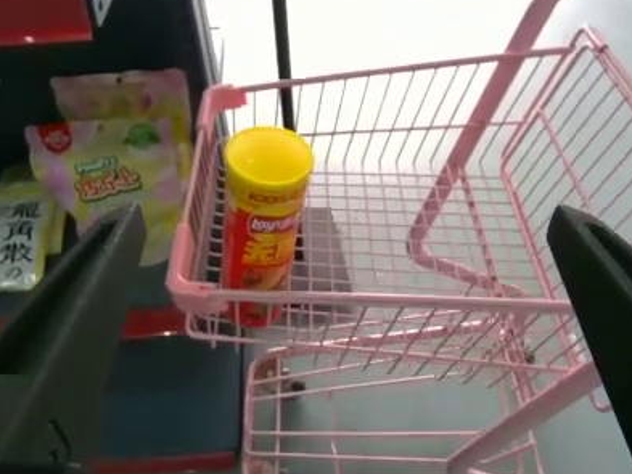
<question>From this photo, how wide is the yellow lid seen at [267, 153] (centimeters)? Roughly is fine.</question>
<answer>6</answer>
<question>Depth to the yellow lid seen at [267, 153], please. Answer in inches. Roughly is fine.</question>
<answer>16</answer>
